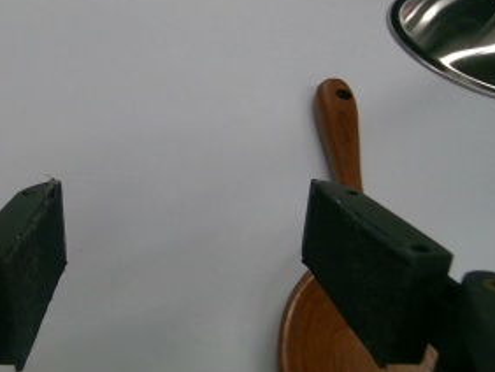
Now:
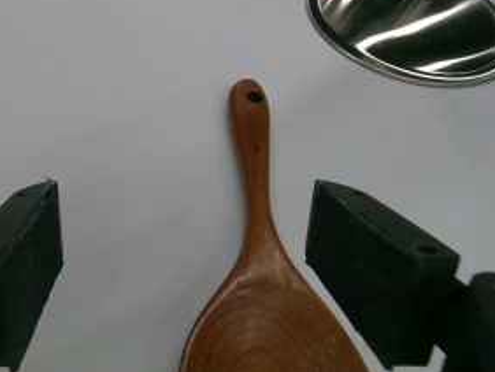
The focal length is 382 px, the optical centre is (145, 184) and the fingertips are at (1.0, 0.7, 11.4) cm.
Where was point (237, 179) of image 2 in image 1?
[325, 168]
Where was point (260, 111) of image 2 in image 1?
[349, 107]
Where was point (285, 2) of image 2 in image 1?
[366, 10]
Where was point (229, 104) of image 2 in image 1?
[316, 100]
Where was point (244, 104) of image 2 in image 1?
[334, 100]
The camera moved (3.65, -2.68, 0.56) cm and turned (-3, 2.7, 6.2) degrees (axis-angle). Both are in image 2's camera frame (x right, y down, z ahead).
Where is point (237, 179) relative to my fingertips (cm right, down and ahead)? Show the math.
Same point in image 1: (325, 168)
Lens distortion: small
With the camera's turn undone = (325, 168) rotated by (3, -2.7, -6.2) degrees = (301, 130)
Shift in x = 301 - 237 = 64 px
Pixels from centre = 301 - 145 = 156 px
Depth = (focal length · move right - pixels from centre · move ahead) / shift = (382 · 3.65 - 156 · 0.56) / 64 = (1394.3 - 87.36) / 64 = 1306.94 / 64 = 20.4 cm
Right of the camera = (x - centre x) · depth / focal length = (237 - 145) · 20.4 / 382 = 4.9 cm
Down from the camera = (y - centre y) · depth / focal length = (179 - 184) · 20.4 / 382 = -0.3 cm
Offset = (right, down, depth) - fingertips = (4.9, -0.3, 20.4) - (1.0, 0.7, 11.4) = (3.9, -1.0, 9.0) cm
Between the fingers? no
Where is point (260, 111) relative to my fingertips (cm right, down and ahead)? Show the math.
Same point in image 1: (349, 107)
Lens distortion: small
With the camera's turn undone = (349, 107) rotated by (3, -2.7, -6.2) degrees = (319, 67)
Shift in x = 319 - 260 = 59 px
Pixels from centre = 319 - 145 = 174 px
Depth = (focal length · move right - pixels from centre · move ahead) / shift = (382 · 3.65 - 174 · 0.56) / 59 = (1394.3 - 97.44) / 59 = 1296.86 / 59 = 22.0 cm
Right of the camera = (x - centre x) · depth / focal length = (260 - 145) · 22.0 / 382 = 6.6 cm
Down from the camera = (y - centre y) · depth / focal length = (111 - 184) · 22.0 / 382 = -4.2 cm
Offset = (right, down, depth) - fingertips = (6.6, -4.2, 22.0) - (1.0, 0.7, 11.4) = (5.6, -4.9, 10.6) cm
Between the fingers? no
